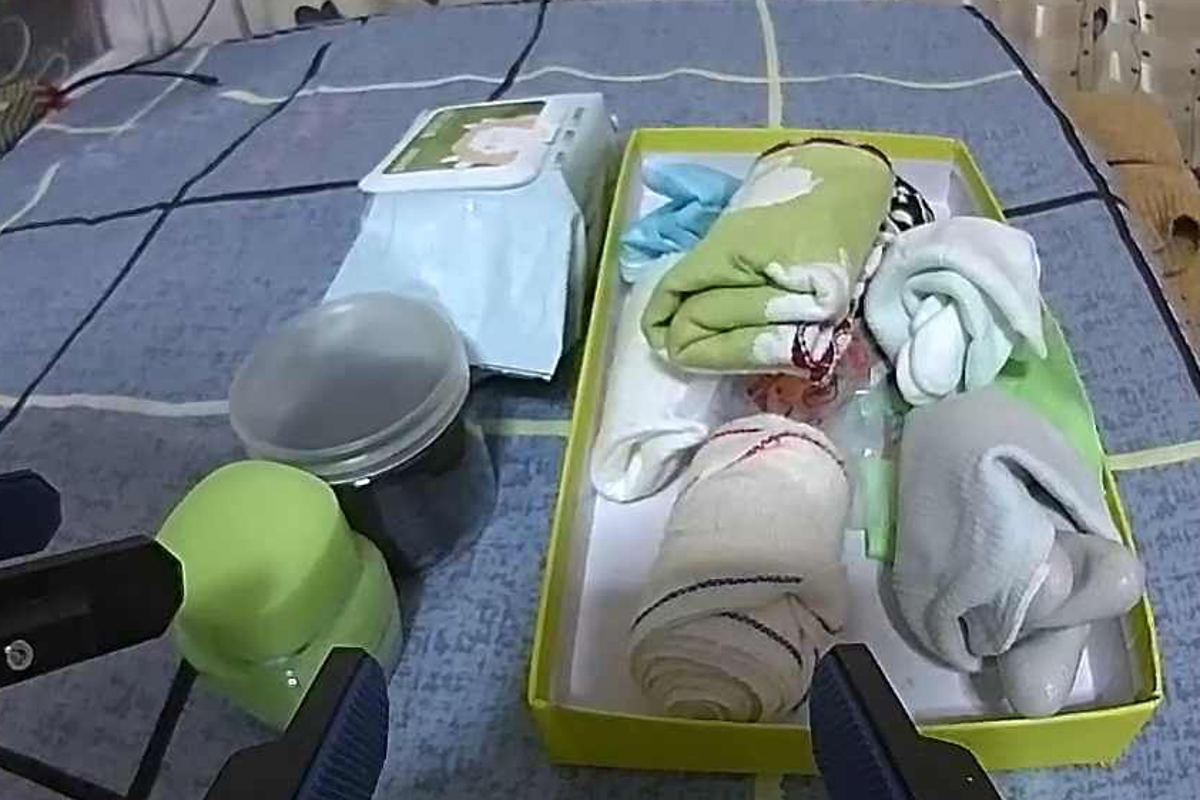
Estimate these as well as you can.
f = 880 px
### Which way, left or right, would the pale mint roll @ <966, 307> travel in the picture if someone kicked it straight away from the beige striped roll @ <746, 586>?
right

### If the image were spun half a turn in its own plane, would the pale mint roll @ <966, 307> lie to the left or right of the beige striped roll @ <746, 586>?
left

